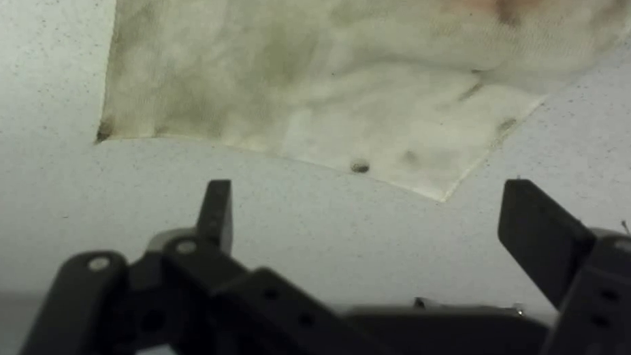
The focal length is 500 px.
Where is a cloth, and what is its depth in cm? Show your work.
Location: (357, 20)
Edges: (112, 42), (617, 42)
Span in the image = 617 − 112 = 505 px
Physical span ≈ 31.6 cm
Distance from the camera = focal length × physical span / span in the image = 500 × 31.6 / 505 = 31.3 cm
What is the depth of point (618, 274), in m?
0.099
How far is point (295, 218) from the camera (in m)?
0.460
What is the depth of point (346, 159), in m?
0.396
